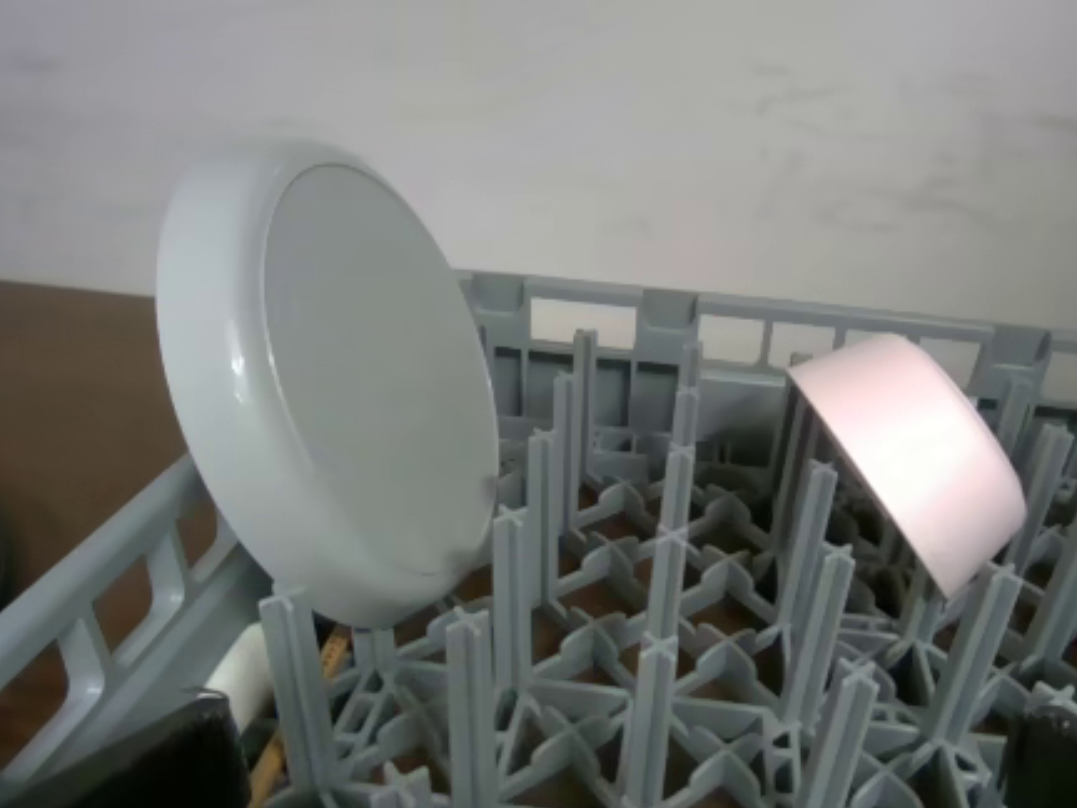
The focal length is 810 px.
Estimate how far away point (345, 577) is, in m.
0.252
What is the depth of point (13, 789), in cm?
20.0
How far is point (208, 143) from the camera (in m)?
0.588
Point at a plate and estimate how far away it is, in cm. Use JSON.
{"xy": [335, 387], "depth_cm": 25.6}
